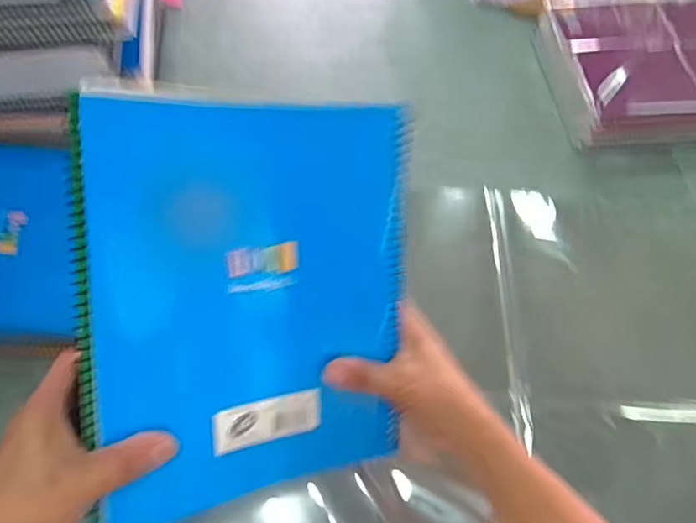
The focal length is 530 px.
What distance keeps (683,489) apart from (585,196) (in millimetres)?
314

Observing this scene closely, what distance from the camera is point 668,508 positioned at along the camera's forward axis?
0.50 metres

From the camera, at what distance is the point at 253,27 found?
722 mm

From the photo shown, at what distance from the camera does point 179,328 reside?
315 millimetres

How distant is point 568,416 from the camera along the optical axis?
1.777 feet

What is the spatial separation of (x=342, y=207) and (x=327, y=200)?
0.038 ft

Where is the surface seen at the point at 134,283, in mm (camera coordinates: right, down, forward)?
(-123, 12, 298)

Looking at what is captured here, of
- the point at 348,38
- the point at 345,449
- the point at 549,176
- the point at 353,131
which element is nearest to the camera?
the point at 353,131

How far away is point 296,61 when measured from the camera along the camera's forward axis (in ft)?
2.28

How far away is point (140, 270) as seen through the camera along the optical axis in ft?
0.98

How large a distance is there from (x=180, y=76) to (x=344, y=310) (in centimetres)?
48.5

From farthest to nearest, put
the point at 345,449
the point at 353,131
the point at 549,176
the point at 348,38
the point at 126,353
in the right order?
1. the point at 348,38
2. the point at 549,176
3. the point at 345,449
4. the point at 353,131
5. the point at 126,353

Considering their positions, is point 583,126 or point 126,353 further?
point 583,126

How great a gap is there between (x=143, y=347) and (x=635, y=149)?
619mm

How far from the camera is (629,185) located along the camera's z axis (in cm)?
65.1

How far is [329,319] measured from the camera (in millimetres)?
359

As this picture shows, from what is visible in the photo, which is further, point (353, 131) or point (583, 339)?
point (583, 339)

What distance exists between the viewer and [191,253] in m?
0.32

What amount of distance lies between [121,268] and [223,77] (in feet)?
1.50

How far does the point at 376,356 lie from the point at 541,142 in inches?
16.87

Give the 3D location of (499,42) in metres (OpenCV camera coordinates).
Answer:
(0.211, -0.308, 0.727)

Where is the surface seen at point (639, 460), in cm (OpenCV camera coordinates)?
(26.8, 18.2, 51.4)

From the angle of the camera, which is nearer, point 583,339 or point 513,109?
point 583,339
